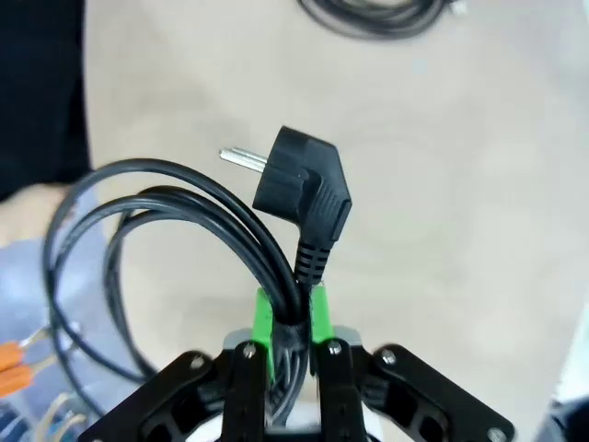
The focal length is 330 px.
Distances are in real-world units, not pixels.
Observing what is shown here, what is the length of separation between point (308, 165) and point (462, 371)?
0.354 m

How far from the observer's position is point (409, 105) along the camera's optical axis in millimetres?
279

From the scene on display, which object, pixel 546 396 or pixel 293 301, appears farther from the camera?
pixel 546 396

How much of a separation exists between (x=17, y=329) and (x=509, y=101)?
116.48 inches

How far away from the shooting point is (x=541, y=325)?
311 millimetres

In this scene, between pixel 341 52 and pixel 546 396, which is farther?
pixel 546 396

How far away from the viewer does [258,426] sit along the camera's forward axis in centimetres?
7.3

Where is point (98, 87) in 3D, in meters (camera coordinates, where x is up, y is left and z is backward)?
(0.162, 0.227, -0.317)

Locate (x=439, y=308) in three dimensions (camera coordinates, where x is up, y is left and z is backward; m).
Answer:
(-0.087, -0.155, -0.326)

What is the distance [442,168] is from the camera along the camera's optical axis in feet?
0.950

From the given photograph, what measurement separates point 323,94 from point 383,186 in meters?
0.102

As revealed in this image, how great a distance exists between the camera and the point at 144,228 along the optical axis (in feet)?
1.162

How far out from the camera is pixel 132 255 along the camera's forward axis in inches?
14.45

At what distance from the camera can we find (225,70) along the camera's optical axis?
0.295 meters

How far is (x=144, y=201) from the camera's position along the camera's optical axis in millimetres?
134

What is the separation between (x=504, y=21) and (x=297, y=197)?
0.990 ft

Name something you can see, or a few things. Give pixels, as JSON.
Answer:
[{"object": "plugged cable", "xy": [185, 203]}]

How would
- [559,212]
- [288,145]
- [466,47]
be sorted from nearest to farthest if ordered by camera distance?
1. [288,145]
2. [466,47]
3. [559,212]
